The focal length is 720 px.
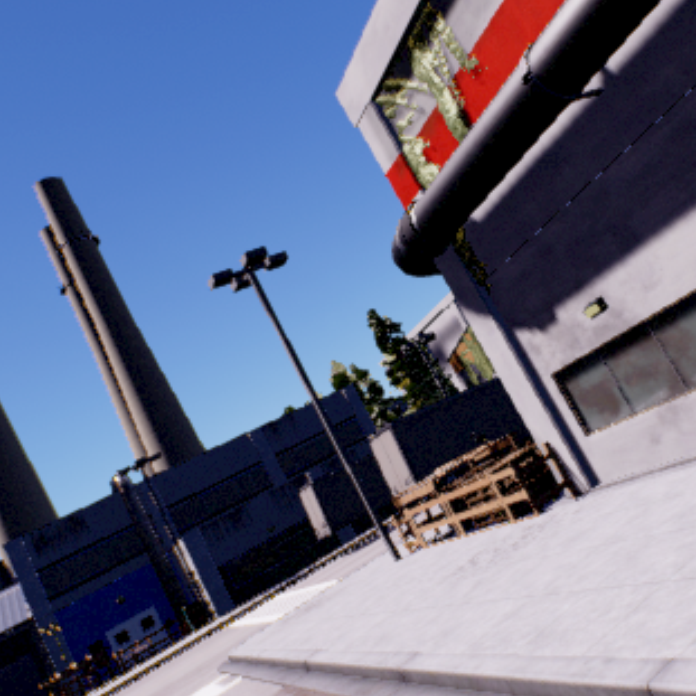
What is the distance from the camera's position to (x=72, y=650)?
4716cm

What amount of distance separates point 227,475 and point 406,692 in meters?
45.1

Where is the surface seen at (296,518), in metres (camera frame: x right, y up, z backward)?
(-2.75, -10.25, -45.28)

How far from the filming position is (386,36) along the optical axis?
49.1 ft

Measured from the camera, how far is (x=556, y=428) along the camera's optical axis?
14918 millimetres

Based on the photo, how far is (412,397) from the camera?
52.7m

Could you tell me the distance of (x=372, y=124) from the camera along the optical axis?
16711mm

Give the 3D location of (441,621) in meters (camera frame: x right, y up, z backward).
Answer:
(1.45, -3.99, -10.65)

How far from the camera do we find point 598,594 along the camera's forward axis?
758cm

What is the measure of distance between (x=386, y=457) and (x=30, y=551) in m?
29.5

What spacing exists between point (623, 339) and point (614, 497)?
2.90 metres

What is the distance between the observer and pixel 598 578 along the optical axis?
8.11 metres

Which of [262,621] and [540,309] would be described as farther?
[262,621]

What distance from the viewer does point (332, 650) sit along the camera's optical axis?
44.1 ft

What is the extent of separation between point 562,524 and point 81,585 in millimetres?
42745

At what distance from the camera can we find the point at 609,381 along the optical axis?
13.4m

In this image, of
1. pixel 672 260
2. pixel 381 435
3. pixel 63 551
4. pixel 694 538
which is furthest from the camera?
pixel 63 551

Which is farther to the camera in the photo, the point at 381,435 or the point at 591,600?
the point at 381,435

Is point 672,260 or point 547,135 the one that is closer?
point 672,260

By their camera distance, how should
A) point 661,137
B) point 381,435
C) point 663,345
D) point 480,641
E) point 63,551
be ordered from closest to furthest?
point 480,641 < point 661,137 < point 663,345 < point 381,435 < point 63,551

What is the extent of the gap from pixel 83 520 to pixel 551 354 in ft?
138

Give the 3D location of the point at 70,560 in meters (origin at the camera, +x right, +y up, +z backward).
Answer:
(-16.76, -13.11, -48.84)

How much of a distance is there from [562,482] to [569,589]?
690cm
